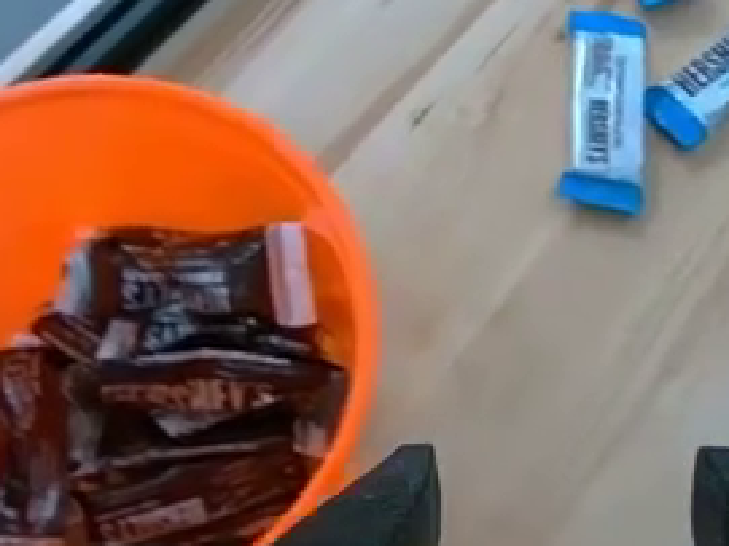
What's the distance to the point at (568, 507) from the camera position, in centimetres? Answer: Approximately 30.9 cm.
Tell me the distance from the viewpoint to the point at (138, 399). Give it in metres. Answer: Somewhere near 0.257 m.
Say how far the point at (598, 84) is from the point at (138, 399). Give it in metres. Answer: About 0.225 m, straight-line.
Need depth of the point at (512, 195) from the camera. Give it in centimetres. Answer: I'd estimate 35.8 cm.
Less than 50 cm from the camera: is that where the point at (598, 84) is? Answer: yes
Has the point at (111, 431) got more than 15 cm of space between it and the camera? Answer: yes
